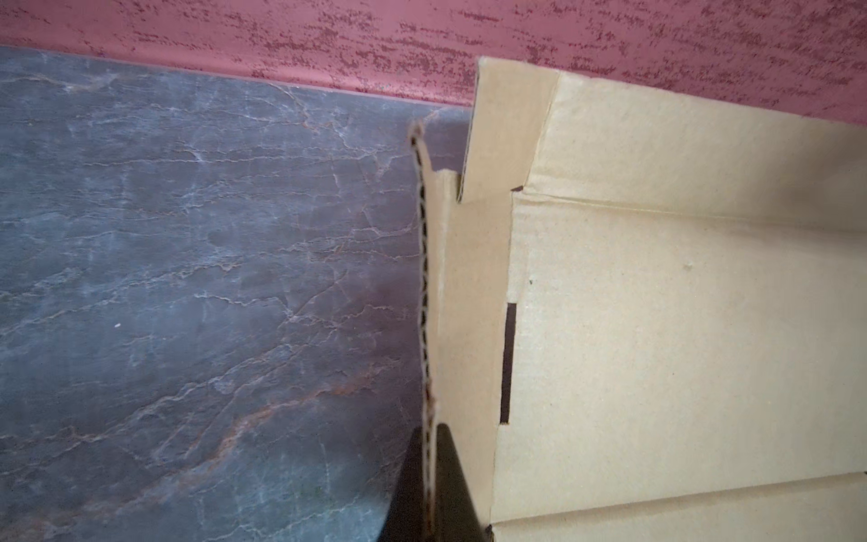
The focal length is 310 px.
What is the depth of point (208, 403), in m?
0.164
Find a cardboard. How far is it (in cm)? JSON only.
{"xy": [673, 251], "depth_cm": 16.5}
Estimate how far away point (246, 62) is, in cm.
29.5
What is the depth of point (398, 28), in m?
0.278
